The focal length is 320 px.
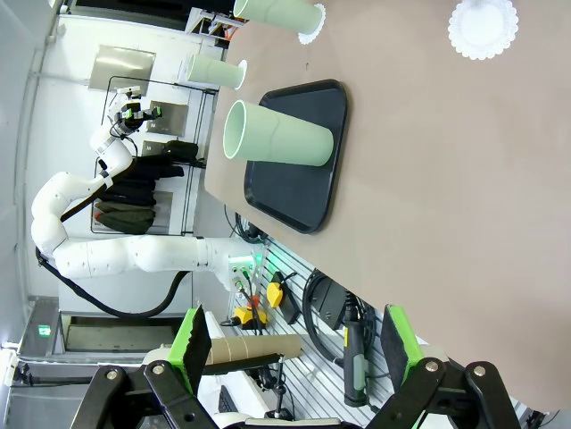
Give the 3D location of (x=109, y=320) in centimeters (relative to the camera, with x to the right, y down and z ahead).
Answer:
(-297.1, 160.8, 471.6)

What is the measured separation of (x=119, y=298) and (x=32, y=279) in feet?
4.58

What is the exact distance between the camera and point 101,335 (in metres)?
4.49

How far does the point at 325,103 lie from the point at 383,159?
0.18 metres

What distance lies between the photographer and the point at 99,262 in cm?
82.5

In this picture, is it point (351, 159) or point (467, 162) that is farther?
point (351, 159)

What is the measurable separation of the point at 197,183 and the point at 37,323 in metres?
3.04

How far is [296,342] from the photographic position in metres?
0.81

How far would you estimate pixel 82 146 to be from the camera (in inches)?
136.52

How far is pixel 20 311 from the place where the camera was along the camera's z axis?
3153 mm

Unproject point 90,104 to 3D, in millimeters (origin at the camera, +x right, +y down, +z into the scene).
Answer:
(-2461, -1506, 3357)

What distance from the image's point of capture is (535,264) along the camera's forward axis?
0.772 ft

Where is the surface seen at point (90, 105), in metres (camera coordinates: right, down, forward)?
(-2.465, -1.486, 3.369)

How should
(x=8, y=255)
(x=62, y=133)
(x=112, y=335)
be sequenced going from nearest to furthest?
(x=8, y=255), (x=62, y=133), (x=112, y=335)

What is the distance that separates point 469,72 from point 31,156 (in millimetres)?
4536

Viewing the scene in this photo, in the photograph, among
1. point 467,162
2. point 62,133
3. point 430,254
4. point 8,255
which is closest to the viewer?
point 467,162

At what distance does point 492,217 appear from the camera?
280 millimetres

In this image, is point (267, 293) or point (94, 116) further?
point (94, 116)

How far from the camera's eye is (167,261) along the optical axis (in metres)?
0.90

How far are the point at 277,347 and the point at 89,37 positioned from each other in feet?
14.02

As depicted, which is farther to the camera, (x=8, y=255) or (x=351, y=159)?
(x=8, y=255)

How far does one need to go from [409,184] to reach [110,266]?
831mm

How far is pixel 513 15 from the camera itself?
0.765 feet
